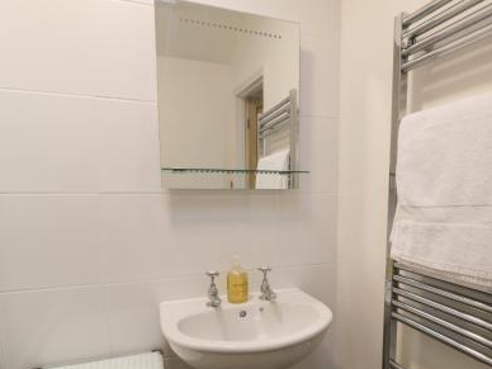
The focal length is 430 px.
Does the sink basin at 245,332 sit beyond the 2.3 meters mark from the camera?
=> Nope
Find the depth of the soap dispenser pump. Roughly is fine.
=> The estimated depth of the soap dispenser pump from the camera is 1.5 meters.
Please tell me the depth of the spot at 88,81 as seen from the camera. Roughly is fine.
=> In camera coordinates, the spot at 88,81 has a depth of 1.3 meters.
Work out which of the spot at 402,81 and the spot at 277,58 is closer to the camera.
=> The spot at 402,81 and the spot at 277,58 differ in depth, and the closer of them is the spot at 402,81.
